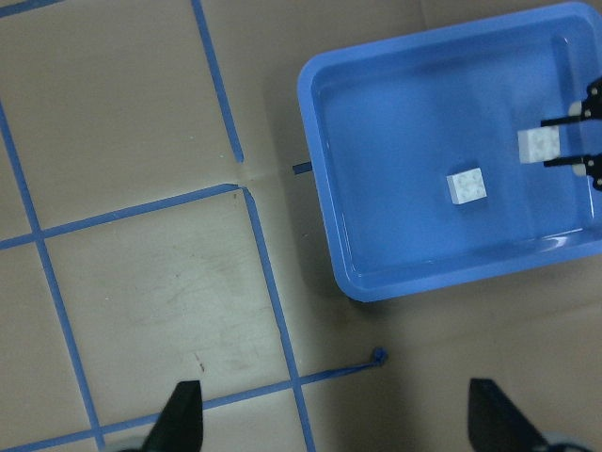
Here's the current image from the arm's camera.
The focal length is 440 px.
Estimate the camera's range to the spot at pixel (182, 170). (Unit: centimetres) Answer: It's about 49.2 centimetres away.
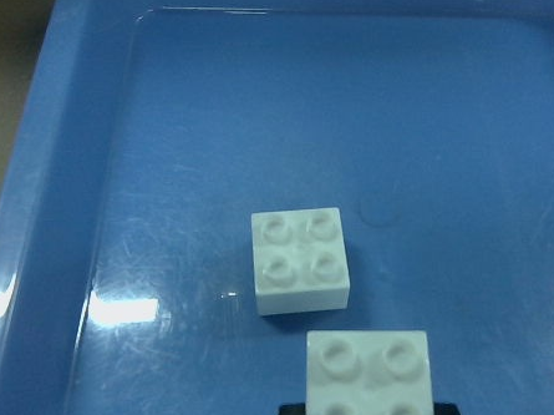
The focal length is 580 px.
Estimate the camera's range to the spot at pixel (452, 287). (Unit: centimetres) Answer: It's about 21.1 centimetres away.
